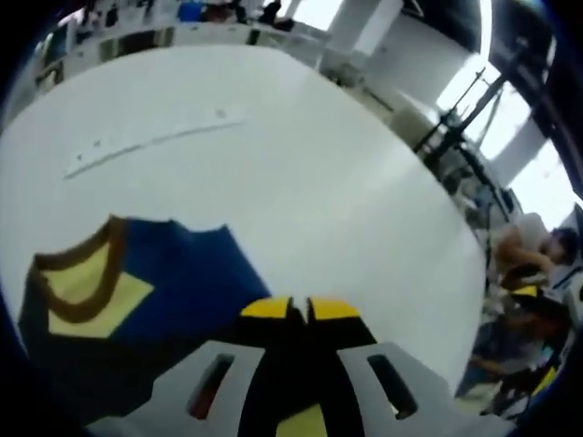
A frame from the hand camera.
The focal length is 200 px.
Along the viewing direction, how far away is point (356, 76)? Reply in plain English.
Its depth is about 229.9 centimetres.
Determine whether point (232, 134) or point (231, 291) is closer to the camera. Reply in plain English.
Point (231, 291) is closer to the camera.
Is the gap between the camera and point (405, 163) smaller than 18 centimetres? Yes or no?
No.
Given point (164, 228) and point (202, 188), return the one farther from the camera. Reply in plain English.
Point (202, 188) is further.
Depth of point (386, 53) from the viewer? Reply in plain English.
293.0 centimetres from the camera.
